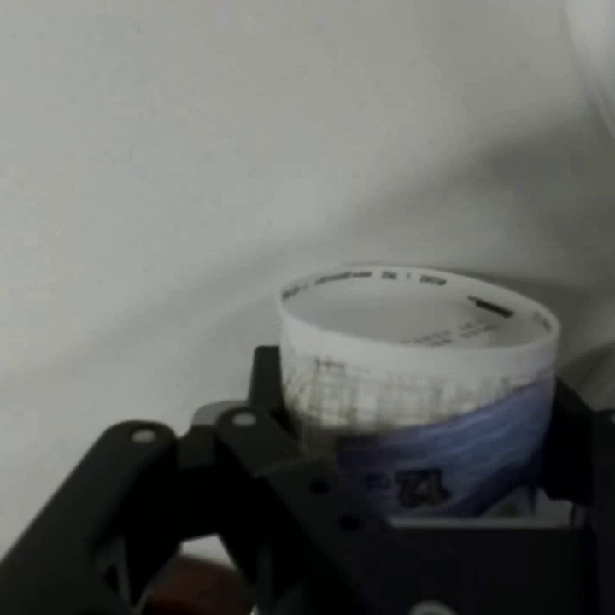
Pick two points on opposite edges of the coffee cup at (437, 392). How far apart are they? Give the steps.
Physical span ≈ 5.6 cm
Opposite edges: (283, 392), (554, 392)
Span in pixels = 554 - 283 = 271 px
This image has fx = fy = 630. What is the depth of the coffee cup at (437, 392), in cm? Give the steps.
Depth = focal length · physical span / span in pixels = 630 · 5.6 / 271 = 13.0 cm
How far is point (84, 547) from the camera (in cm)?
8.8
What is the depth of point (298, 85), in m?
0.14
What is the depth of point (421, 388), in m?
0.12
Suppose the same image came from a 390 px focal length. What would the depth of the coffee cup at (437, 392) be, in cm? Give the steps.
Depth = focal length · physical span / span in pixels = 390 · 5.6 / 271 = 8.1 cm
